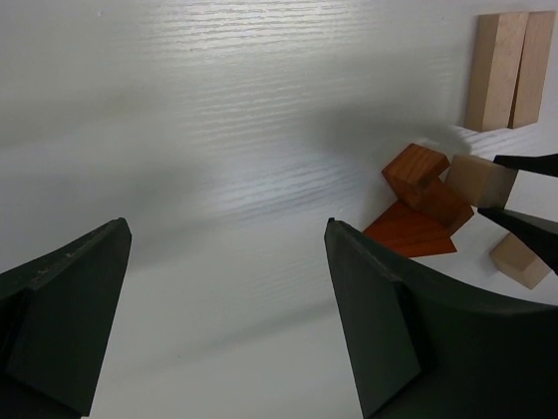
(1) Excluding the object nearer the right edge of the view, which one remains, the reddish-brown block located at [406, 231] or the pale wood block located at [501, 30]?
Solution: the reddish-brown block
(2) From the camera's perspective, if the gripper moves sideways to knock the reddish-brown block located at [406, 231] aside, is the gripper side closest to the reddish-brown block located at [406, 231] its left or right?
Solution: right
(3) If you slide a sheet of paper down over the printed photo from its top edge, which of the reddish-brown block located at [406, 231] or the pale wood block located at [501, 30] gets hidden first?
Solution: the pale wood block
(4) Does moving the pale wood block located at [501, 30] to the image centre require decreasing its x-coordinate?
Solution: yes
